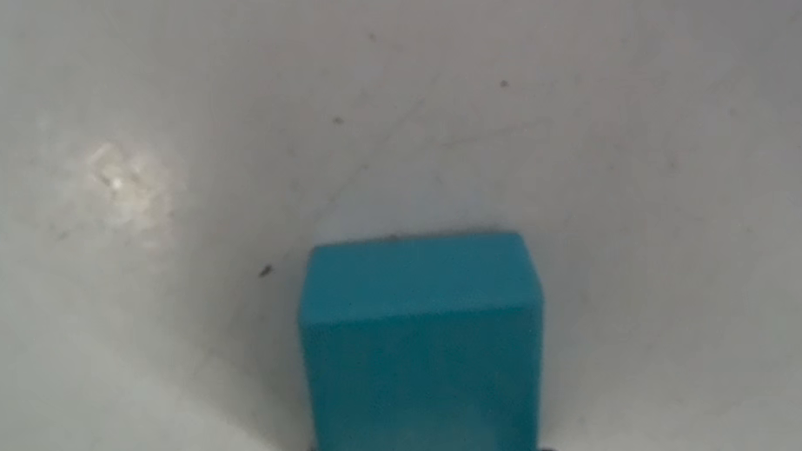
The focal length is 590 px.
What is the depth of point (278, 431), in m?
0.09
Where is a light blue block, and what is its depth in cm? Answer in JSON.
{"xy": [417, 314], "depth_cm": 6.9}
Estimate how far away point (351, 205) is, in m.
0.08
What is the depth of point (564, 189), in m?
0.08
